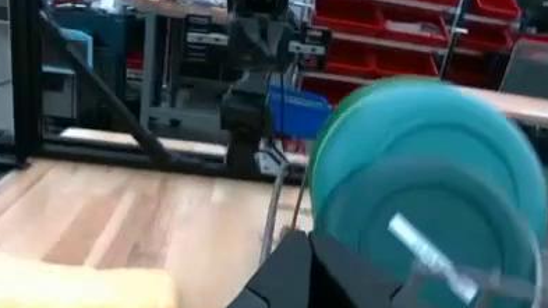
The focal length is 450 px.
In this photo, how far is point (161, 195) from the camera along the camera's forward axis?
685mm

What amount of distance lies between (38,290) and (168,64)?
9.091 ft

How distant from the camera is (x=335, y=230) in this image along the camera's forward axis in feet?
1.27

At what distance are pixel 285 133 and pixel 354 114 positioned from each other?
7.442ft

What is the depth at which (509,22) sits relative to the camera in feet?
12.65

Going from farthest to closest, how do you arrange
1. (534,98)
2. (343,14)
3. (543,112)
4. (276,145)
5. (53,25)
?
(343,14) > (534,98) > (543,112) > (276,145) > (53,25)

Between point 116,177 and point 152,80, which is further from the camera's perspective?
point 152,80

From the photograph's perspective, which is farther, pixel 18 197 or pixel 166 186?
pixel 166 186

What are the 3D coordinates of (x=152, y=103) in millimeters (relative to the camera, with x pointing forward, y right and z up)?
(2817, -761, 312)

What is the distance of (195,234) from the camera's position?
591 millimetres

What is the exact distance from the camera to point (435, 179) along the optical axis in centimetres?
39.4

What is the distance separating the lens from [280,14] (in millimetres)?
571

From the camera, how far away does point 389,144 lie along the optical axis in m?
0.45

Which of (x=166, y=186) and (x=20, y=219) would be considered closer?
(x=20, y=219)

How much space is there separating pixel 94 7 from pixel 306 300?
255.6cm

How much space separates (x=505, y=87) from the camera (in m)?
3.18

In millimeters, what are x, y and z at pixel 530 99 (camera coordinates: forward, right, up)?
(2804, 1573, 332)

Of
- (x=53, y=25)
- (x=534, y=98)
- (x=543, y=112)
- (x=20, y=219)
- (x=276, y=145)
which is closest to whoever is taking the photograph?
(x=20, y=219)

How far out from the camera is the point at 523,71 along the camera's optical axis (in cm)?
315.7

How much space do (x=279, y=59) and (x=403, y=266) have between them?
0.29 metres

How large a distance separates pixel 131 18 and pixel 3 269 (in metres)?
2.30

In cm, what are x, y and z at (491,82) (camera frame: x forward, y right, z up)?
(395.9, 188.0, 61.3)

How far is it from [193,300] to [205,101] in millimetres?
2870
